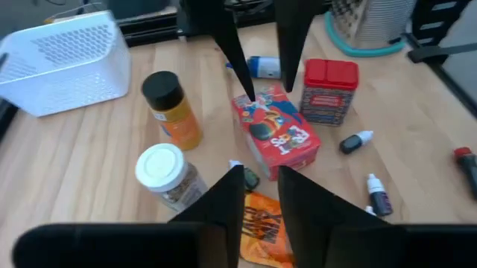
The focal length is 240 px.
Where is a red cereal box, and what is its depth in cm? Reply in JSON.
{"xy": [284, 141], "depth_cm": 28.5}
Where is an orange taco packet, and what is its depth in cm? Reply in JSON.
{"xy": [265, 249], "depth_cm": 25.5}
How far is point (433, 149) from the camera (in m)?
0.31
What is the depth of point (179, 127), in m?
0.31
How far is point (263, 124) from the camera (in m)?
0.30
